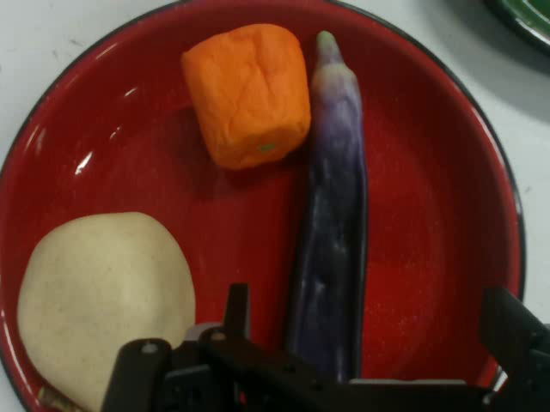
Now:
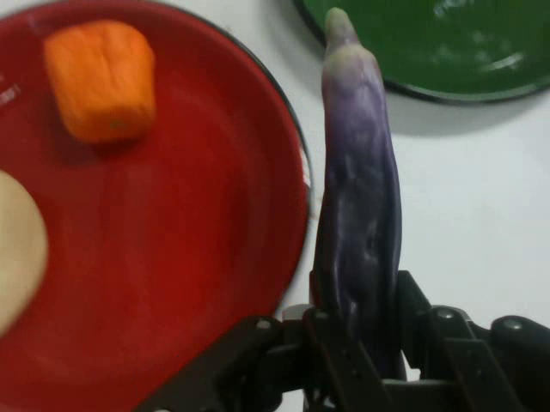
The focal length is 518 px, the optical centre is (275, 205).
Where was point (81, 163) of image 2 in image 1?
[220, 192]
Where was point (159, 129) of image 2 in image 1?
[306, 146]
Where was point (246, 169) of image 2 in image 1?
[414, 188]
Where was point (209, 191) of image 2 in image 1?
[371, 218]
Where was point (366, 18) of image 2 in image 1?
out of view
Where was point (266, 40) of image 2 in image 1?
[426, 30]
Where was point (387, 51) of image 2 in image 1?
out of view
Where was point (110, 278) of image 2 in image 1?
[264, 325]
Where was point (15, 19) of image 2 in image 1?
[142, 29]
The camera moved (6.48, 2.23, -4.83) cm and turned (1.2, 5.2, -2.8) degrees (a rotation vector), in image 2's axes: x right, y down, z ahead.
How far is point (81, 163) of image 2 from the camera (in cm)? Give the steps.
Match in image 1: (220, 192)
Lens distortion: small
With the camera's turn undone = (220, 192) rotated by (-1.2, -5.2, 2.8) degrees = (172, 199)
Disparity in x = 172 - 81 = 91 px
Pixels from centre = 172 - 275 = -103 px
Depth = (focal length * move right - pixels from centre * move ahead) / disparity = (518 * 6.48 - (-103) * (-4.83)) / 91 = (3356.64 - 497.49) / 91 = 2859.15 / 91 = 31.4 cm
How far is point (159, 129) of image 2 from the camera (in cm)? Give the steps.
Match in image 1: (306, 146)
Lens distortion: small
With the camera's turn undone = (306, 146) rotated by (-1.2, -5.2, 2.8) degrees = (262, 157)
Disparity in x = 262 - 159 = 103 px
Pixels from centre = 262 - 275 = -13 px
Depth = (focal length * move right - pixels from centre * move ahead) / disparity = (518 * 6.48 - (-13) * (-4.83)) / 103 = (3356.64 - 62.79) / 103 = 3293.85 / 103 = 32.0 cm
